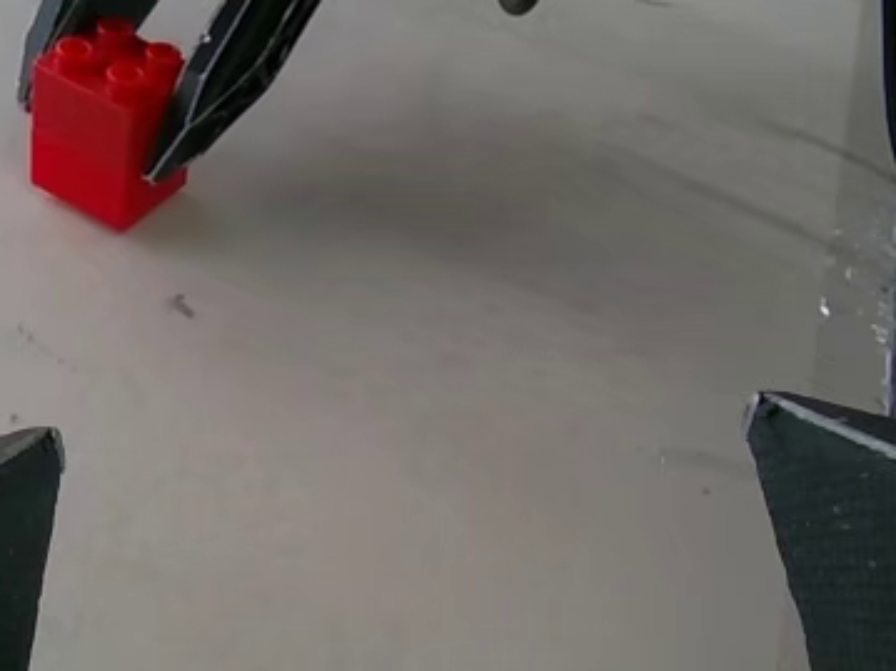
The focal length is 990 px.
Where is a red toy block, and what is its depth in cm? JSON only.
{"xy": [103, 86], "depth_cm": 23.2}
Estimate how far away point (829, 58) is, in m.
0.39
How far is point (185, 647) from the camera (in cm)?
17.1
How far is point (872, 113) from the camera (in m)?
0.37
